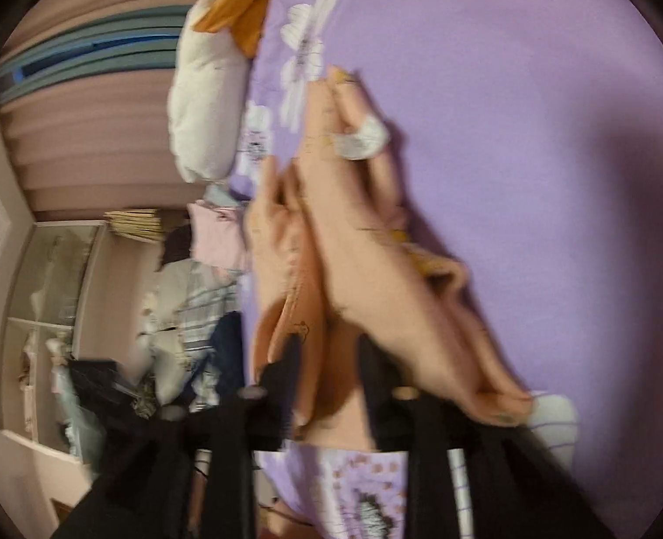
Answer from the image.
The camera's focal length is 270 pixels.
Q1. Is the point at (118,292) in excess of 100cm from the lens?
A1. yes

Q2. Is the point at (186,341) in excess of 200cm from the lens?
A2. no

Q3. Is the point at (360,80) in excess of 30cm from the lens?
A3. no

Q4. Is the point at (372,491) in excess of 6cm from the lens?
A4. yes

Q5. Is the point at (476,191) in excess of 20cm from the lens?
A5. no

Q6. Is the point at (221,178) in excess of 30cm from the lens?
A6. yes

